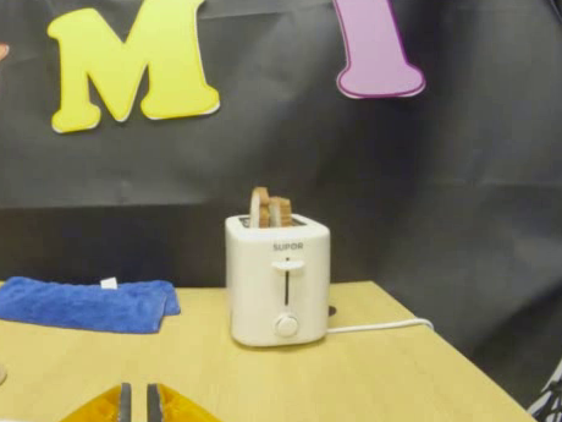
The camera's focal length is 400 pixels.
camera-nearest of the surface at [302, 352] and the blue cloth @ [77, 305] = surface at [302, 352]
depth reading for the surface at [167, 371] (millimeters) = 382
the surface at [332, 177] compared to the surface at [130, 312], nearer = surface at [130, 312]
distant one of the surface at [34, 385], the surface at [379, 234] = surface at [379, 234]
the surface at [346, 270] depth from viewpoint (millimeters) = 708
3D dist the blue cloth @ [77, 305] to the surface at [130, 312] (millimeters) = 92
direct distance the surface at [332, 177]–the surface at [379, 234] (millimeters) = 141
